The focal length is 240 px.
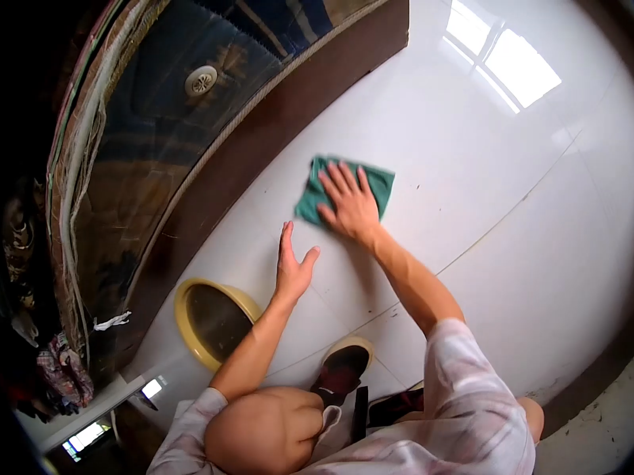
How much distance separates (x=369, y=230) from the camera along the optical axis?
0.47 meters

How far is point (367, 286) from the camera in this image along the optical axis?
21.67 inches

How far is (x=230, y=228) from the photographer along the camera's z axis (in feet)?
2.09

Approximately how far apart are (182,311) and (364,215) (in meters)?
0.60

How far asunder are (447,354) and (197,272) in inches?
27.90

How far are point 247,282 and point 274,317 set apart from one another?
264 mm

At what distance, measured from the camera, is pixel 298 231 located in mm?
589

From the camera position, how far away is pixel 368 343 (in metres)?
0.56

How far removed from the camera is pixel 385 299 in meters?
0.54

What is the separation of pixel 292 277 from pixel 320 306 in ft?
0.72

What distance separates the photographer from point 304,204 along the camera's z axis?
56.1 centimetres

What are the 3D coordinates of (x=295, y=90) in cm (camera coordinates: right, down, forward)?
(-4.9, -29.0, 41.7)

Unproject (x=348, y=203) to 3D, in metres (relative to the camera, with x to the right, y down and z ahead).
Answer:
(0.067, -0.071, 0.509)

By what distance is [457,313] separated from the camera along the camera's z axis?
331 millimetres

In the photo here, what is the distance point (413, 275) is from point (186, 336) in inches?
27.58

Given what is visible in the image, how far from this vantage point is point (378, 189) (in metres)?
0.50

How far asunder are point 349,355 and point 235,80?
0.62 meters

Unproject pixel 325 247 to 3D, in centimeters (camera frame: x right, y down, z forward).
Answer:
(2.0, 2.3, 57.3)
